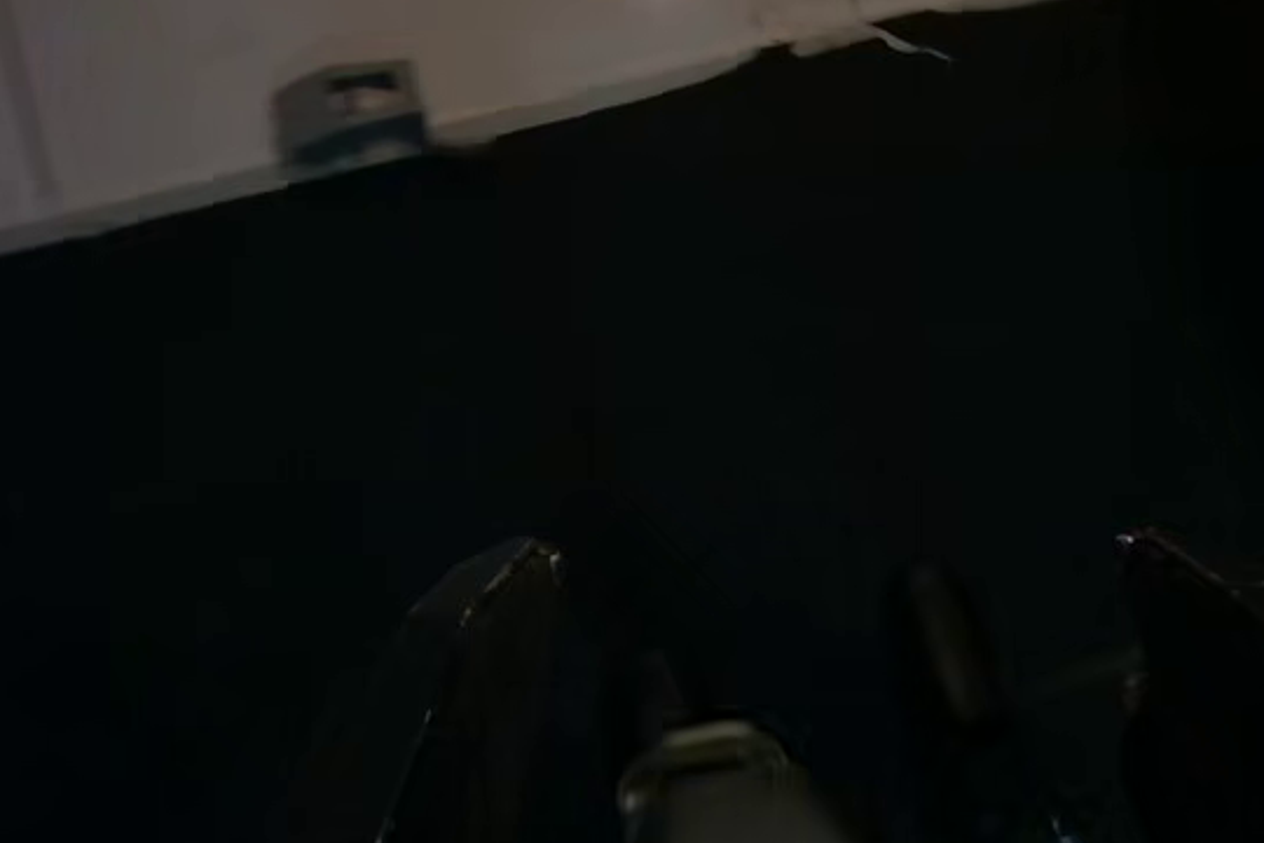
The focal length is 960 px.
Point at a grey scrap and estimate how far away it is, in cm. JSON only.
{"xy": [347, 111], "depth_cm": 64.4}
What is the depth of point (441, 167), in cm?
66.7
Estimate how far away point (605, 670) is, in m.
0.628
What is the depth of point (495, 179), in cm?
67.4
